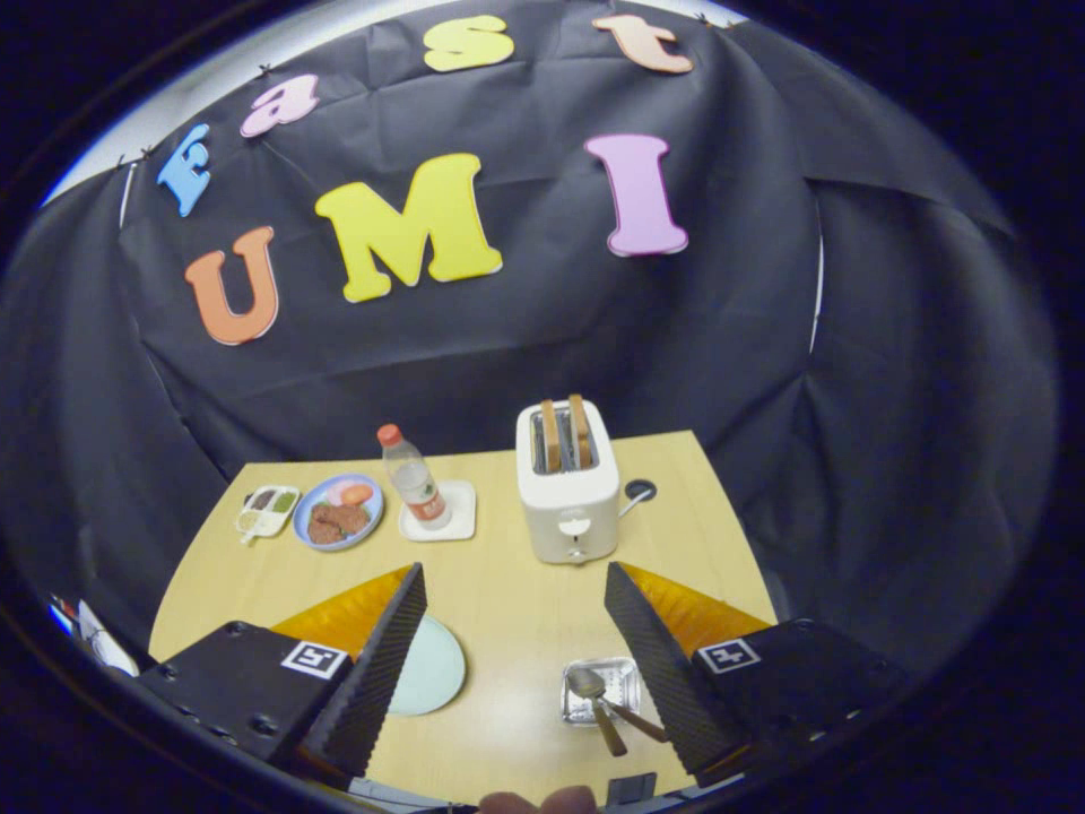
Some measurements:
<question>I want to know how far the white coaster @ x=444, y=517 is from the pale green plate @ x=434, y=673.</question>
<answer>Estimated: 11.9 in.</answer>
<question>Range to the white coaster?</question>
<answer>About 22.8 in from the camera.</answer>
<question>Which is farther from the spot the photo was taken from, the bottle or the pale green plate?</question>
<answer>That would be the bottle.</answer>
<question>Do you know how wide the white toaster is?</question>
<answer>4.7 in wide.</answer>
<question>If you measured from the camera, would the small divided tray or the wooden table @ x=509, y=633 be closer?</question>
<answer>That would be the wooden table.</answer>
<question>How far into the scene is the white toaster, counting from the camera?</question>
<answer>The white toaster sits about 15.7 in away.</answer>
